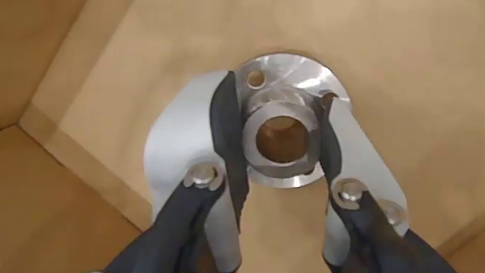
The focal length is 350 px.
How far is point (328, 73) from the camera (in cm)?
13.9
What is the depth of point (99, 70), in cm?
15.8
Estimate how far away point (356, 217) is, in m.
0.084
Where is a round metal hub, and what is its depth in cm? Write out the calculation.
Location: (281, 89)
Edges: (289, 54), (303, 185)
Size in the image = sqrt((303 - 289)**2 + (185 - 54)**2) = 132 px
Physical size ~ 5.3 cm
Distance from the camera = focal length * physical size / size in the image = 350 * 5.3 / 132 = 14.1 cm
